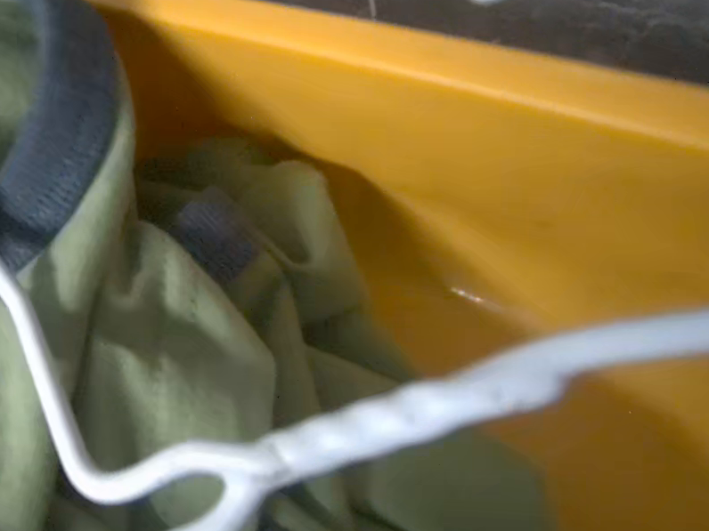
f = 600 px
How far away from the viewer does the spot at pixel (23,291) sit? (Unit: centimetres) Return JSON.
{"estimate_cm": 8.5}
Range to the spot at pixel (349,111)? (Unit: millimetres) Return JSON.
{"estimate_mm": 124}
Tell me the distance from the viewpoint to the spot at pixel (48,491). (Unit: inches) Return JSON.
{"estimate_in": 3.1}
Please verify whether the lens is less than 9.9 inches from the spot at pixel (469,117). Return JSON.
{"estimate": true}
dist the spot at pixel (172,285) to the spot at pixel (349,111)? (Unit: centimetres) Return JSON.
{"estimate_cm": 4.8}
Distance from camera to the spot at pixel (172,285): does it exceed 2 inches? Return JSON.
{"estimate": true}
